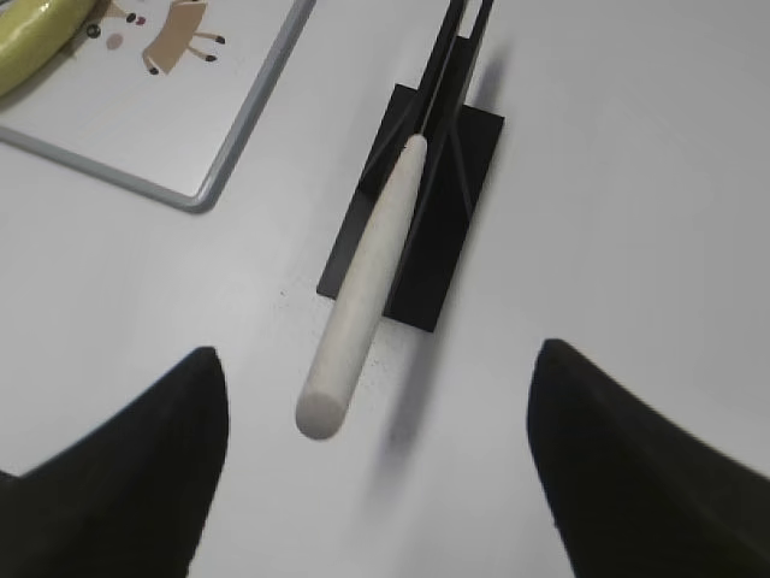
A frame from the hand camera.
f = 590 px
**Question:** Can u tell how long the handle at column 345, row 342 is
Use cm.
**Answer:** 13.0 cm.

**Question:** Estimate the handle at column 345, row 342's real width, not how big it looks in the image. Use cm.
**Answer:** 1.8 cm.

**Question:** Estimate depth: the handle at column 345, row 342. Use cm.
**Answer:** 21.7 cm.

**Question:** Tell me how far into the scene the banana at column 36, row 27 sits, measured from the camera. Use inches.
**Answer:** 15.3 in.

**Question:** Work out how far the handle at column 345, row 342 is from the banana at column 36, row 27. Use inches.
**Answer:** 13.0 in.

